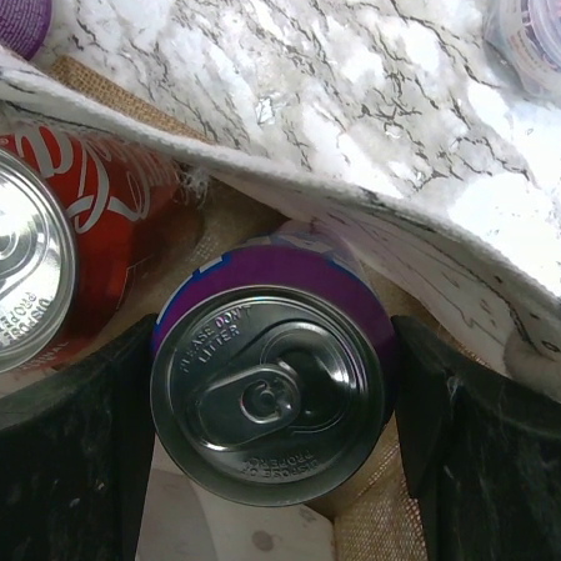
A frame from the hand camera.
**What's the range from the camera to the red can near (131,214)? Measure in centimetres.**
approx. 12.4 cm

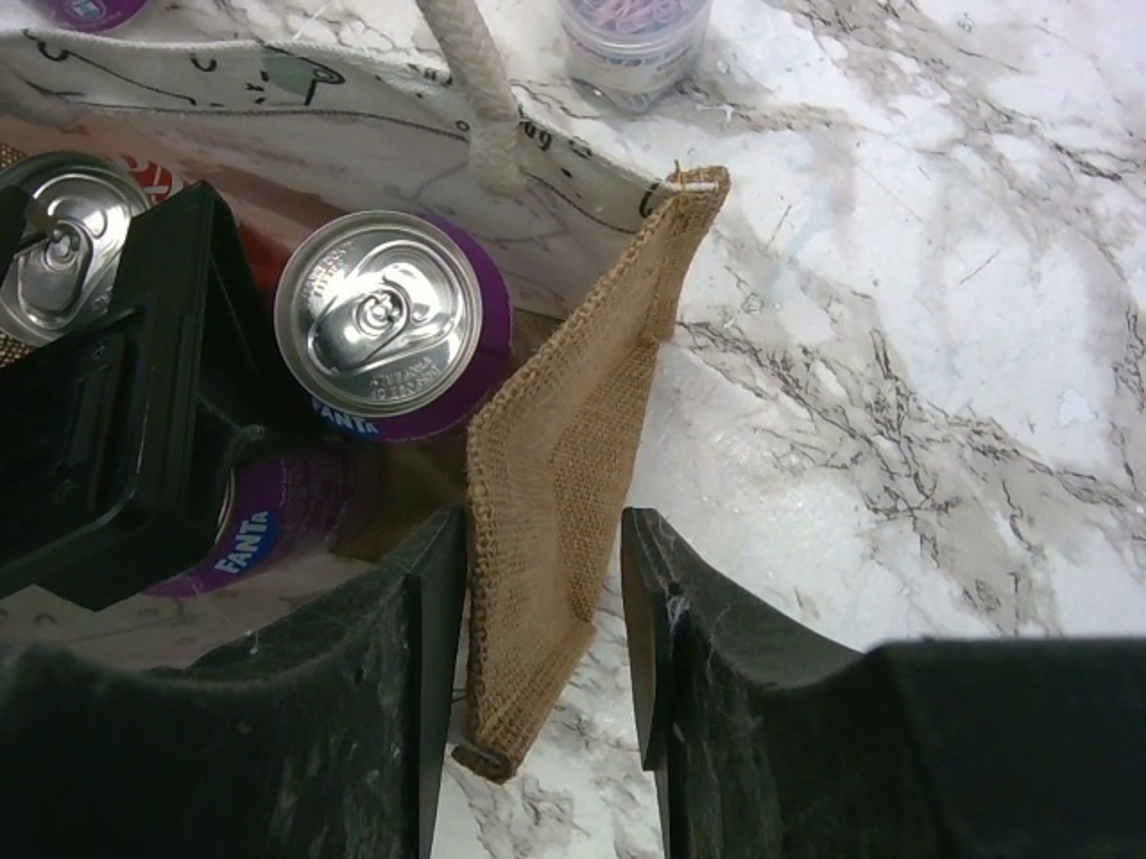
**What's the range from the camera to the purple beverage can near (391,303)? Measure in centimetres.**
approx. 18.4 cm

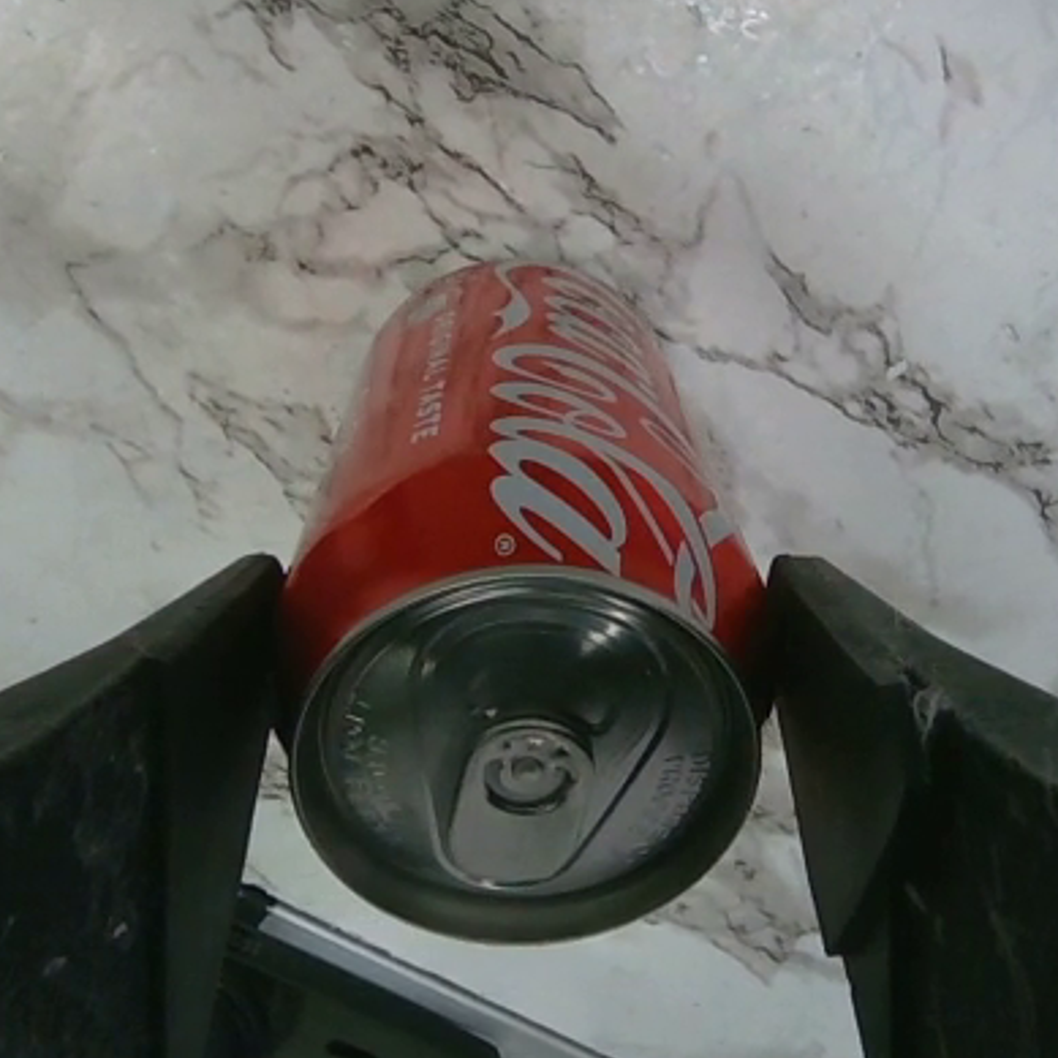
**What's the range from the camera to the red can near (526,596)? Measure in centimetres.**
approx. 11.7 cm

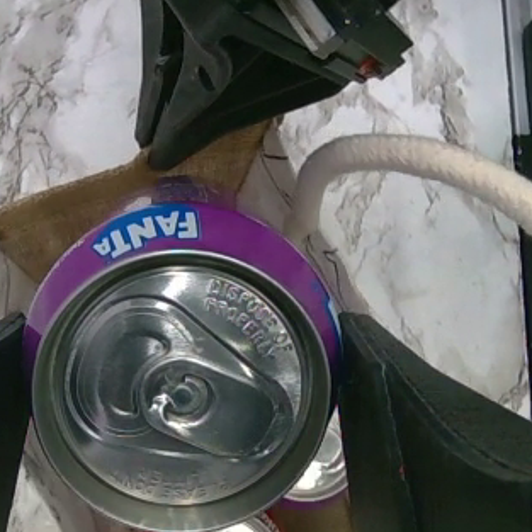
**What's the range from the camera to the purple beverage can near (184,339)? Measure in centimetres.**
approx. 12.0 cm

